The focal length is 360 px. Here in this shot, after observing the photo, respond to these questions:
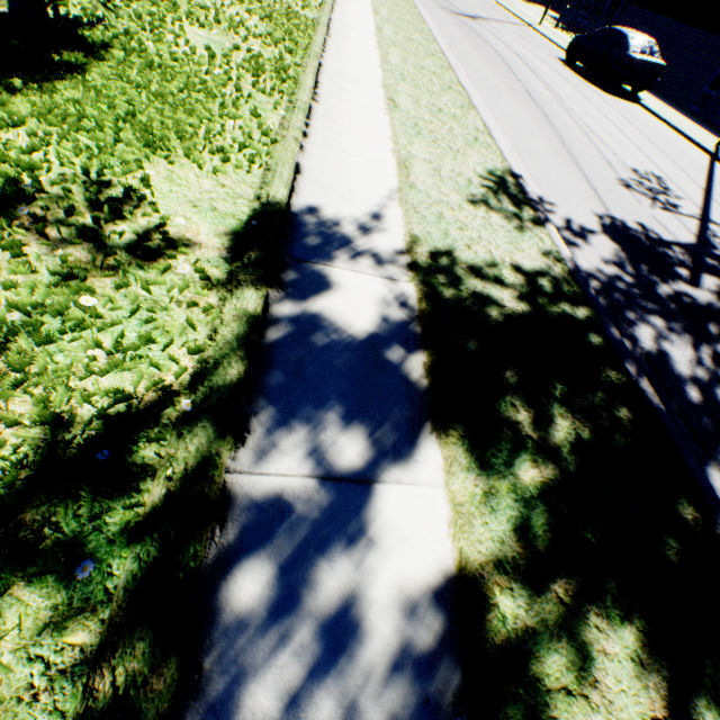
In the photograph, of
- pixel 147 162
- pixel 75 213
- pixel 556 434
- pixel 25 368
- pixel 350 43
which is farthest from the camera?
pixel 350 43

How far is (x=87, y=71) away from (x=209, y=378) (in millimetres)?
4583

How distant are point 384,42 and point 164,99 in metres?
7.18

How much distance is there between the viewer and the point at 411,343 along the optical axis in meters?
2.68

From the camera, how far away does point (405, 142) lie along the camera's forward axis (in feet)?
16.7

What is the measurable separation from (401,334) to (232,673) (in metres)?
2.08

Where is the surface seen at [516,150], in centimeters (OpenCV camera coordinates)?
(287, -384, 659)

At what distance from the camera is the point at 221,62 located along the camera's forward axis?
17.7 feet

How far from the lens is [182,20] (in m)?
6.05

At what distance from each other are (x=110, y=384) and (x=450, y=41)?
50.5ft

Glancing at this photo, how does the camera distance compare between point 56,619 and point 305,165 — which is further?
point 305,165

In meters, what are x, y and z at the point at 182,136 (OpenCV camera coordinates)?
(-1.84, -2.31, 3.73)

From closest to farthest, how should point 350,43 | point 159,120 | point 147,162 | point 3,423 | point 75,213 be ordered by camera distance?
point 3,423 → point 75,213 → point 147,162 → point 159,120 → point 350,43

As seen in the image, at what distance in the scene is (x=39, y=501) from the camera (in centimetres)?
161

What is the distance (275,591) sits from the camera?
61.0 inches

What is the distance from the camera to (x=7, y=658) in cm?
130

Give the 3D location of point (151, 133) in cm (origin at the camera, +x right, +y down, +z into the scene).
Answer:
(-213, -231, 367)

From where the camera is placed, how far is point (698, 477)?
102 inches

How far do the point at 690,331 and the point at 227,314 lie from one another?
4.94m

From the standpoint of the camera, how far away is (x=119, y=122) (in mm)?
3666

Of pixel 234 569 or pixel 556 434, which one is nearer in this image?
pixel 234 569

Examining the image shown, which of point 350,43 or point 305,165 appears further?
point 350,43

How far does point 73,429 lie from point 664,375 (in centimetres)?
467
